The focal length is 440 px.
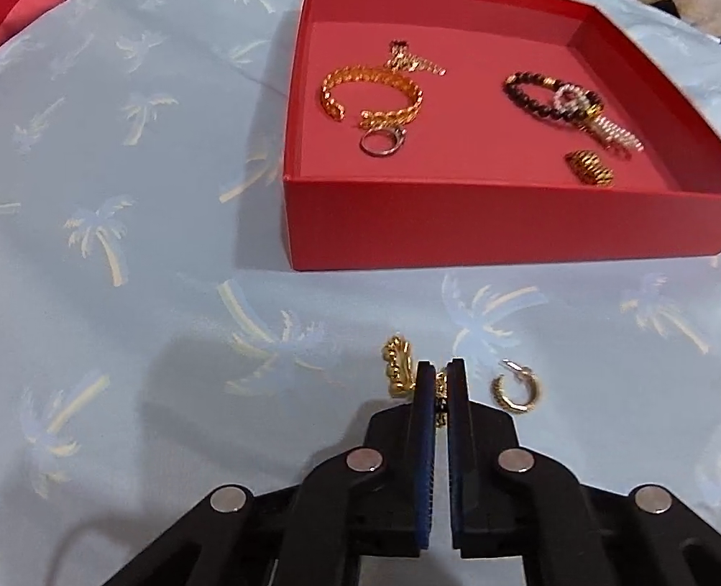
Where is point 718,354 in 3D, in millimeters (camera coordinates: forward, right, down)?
(159, 168, 34)

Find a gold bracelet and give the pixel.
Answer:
[372,94]

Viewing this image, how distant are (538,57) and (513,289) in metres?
0.234

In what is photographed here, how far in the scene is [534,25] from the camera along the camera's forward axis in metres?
0.298

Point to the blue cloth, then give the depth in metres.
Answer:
[81,195], 0.188 metres

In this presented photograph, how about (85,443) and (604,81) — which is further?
(604,81)

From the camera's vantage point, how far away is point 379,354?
0.512 ft

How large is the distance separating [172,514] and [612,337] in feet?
0.588

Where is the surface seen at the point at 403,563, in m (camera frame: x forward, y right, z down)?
(0.116, 0.009, 0.082)

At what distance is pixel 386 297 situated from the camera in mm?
169

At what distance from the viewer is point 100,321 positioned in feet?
0.503

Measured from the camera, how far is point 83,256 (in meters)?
0.169

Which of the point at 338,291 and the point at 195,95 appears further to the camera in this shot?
the point at 195,95

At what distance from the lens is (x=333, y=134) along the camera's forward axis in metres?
0.218

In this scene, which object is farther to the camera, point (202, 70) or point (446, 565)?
point (202, 70)

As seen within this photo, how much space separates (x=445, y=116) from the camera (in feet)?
0.778

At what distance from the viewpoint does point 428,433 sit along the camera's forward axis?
0.298 ft

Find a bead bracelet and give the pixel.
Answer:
(548, 98)

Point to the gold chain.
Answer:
[395,367]

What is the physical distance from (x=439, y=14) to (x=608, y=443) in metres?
0.318
